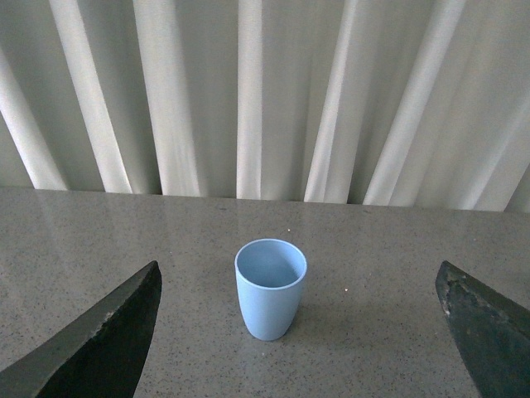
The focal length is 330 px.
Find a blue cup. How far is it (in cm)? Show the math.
Location: (271, 265)
Opposite edges: (271, 239), (271, 340)
Size in pixels = 340 − 239 = 101 px
Actual size ≈ 11.9 cm
Depth = focal length × actual size / size in pixels = 330 × 11.9 / 101 = 38.9 cm
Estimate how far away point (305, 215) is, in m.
0.623
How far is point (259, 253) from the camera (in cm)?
39.7
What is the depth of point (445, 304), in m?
0.095
